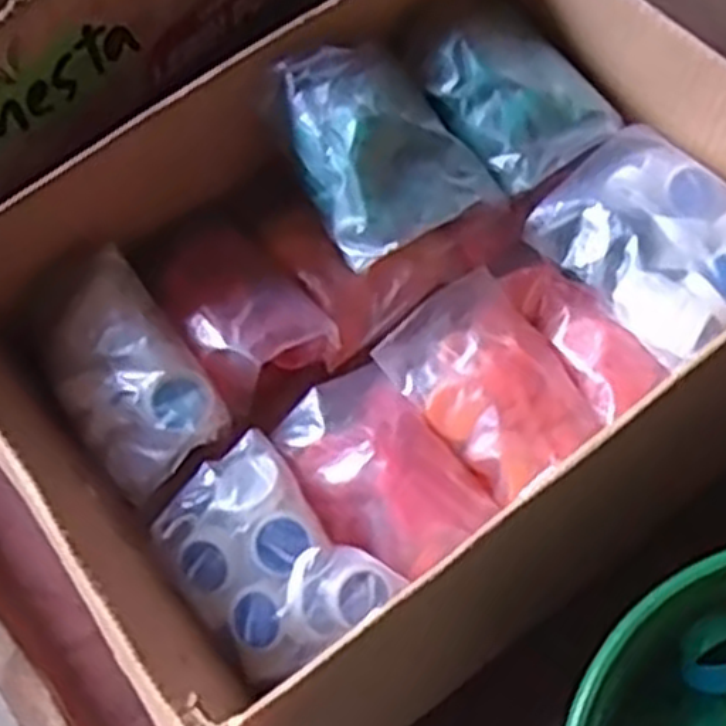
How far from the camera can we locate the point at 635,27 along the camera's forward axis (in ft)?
1.58

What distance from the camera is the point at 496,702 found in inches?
18.26

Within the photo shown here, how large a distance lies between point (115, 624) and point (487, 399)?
0.19 m

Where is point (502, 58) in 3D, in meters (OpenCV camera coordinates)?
(0.073, -0.159, 0.513)

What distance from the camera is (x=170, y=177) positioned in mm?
504

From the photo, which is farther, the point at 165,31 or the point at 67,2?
the point at 165,31

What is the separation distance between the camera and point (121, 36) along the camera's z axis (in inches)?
22.63

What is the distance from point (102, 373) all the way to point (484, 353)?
0.18m

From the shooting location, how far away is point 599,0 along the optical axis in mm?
494

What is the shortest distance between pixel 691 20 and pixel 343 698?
0.46 metres

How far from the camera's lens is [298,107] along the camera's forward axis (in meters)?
0.48

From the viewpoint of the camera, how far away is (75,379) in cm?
48.6

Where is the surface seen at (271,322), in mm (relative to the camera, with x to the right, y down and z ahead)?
(-45, -20, 490)

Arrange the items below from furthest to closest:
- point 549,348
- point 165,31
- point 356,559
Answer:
point 165,31 → point 549,348 → point 356,559

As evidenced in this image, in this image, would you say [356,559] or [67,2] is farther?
[67,2]

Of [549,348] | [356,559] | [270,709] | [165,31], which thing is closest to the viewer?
[270,709]

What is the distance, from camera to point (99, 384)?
1.577 feet

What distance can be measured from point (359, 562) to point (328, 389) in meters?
0.09

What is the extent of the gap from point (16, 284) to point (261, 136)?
14.3 centimetres

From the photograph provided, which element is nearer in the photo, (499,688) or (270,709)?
(270,709)

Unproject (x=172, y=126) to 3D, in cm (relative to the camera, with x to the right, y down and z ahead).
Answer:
(-9.3, -11.6, 48.7)

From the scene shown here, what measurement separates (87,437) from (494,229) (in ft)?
0.77

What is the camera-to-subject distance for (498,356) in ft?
1.57
